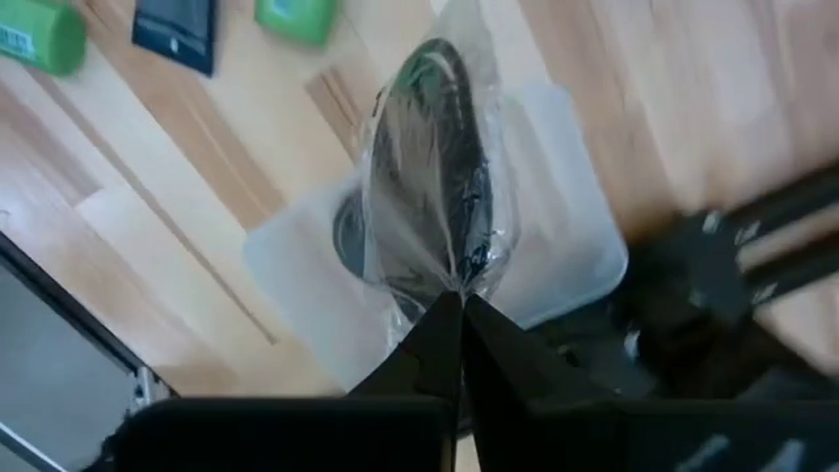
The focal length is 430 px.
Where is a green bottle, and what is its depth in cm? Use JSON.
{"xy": [298, 19], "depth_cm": 21.9}
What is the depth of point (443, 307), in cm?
9.6
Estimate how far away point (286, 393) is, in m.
0.352
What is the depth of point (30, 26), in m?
0.218
